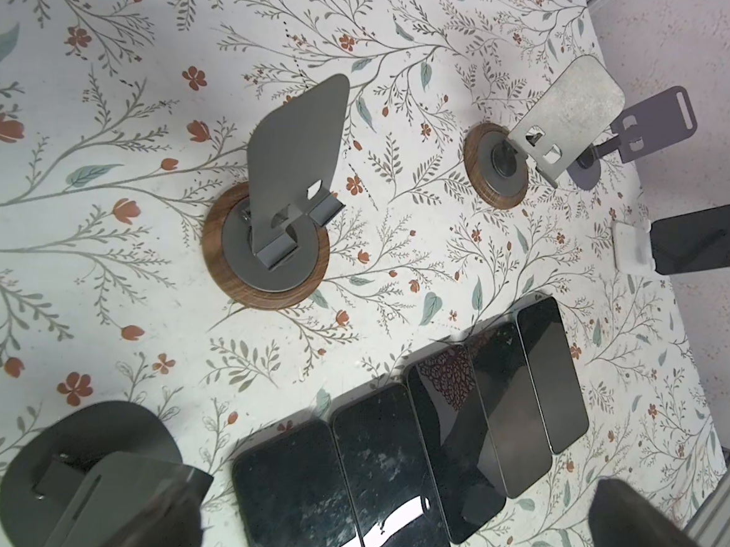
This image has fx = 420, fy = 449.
- If the gripper slid straight sideways into the dark phone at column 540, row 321, which side of the dark phone, as the camera sees it, would take the hit, right or left? Return JSON.
- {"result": "left"}
- Which side edge of the image, left or right, would the dark phone reach if pushed sideways along the longest route out? Return JSON.
- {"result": "left"}
